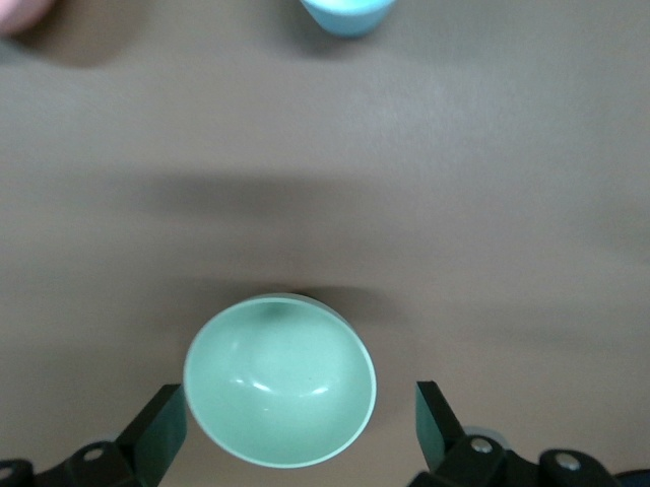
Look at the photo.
(1) Is the fingertip distance to the blue bowl at (341, 17) shorter than 40 centimetres? (Y/N)
Solution: Y
(2) side-to-side offset of the green bowl at (280, 383) from fingertips
Solution: left: 2.6 centimetres
(3) In gripper-forward terms, how far away is the green bowl at (280, 383) from the tips?
Solution: approx. 15.5 centimetres
